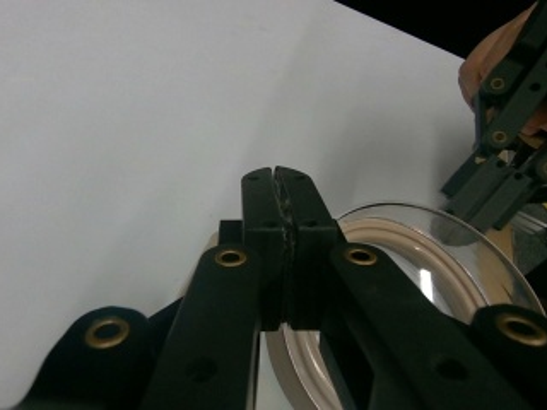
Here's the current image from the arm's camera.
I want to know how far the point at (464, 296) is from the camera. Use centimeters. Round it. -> approximately 13 cm
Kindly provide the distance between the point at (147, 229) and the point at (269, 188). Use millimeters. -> approximately 128 mm
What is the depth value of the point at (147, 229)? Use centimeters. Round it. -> approximately 21 cm
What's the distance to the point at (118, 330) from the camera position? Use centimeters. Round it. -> approximately 6 cm
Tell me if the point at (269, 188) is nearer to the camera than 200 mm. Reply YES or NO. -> YES
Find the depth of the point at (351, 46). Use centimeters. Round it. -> approximately 37 cm
